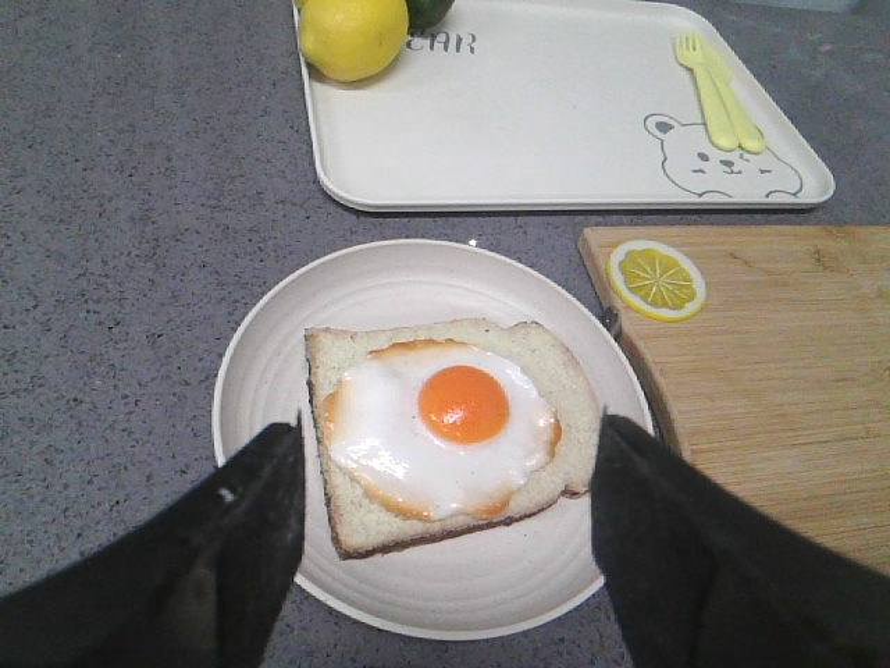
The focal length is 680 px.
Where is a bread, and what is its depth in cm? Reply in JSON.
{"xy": [366, 529], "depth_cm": 27.5}
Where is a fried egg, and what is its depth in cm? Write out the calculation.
Location: (440, 425)
Endpoints: (364, 359), (513, 493)
Span in the image = sqrt((513 - 364)^2 + (493 - 359)^2) = 200 px
True span ≈ 8.9 cm
Depth = focal length * true span / span in the image = 680 * 8.9 / 200 = 30.3 cm
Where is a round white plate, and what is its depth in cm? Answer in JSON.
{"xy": [502, 581], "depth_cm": 28.4}
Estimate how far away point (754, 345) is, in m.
0.381
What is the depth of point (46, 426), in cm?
29.3
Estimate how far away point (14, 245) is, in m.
0.349
